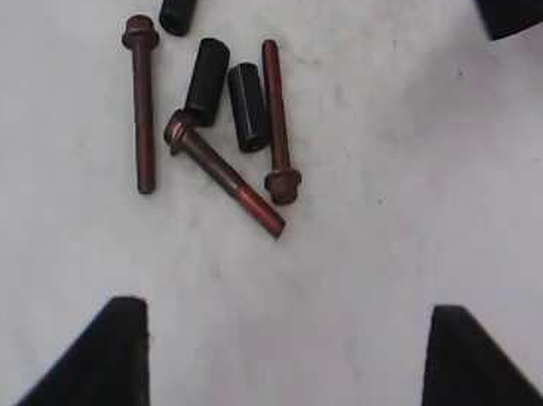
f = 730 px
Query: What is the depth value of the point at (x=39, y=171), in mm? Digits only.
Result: 317
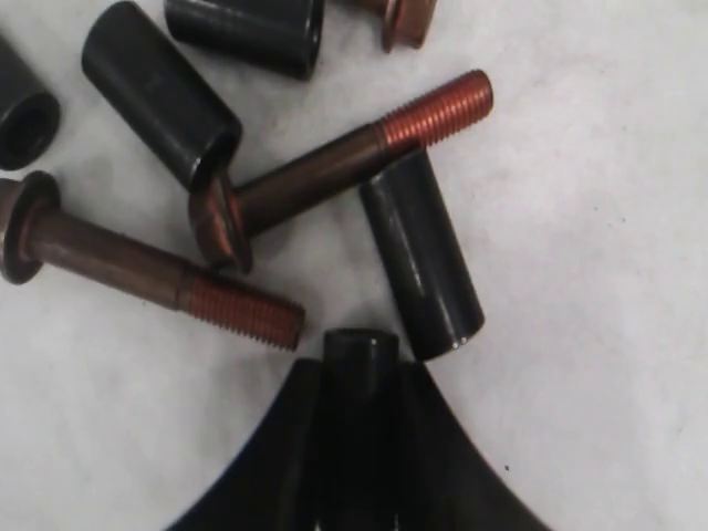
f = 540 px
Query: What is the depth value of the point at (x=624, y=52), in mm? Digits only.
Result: 132
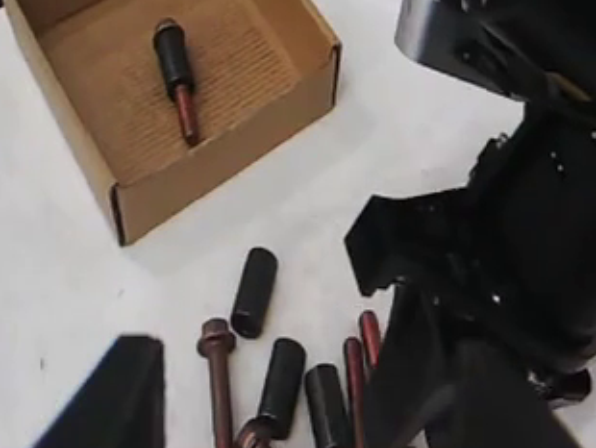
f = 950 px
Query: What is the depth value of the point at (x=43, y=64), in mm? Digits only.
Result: 458
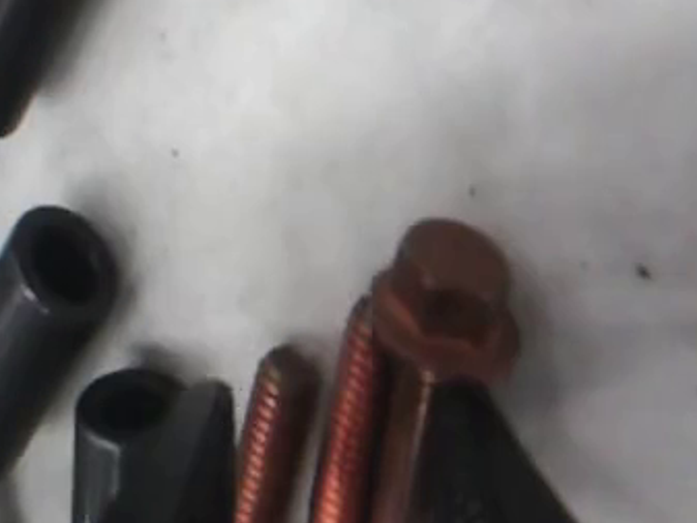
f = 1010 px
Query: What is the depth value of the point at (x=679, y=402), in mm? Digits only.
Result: 116
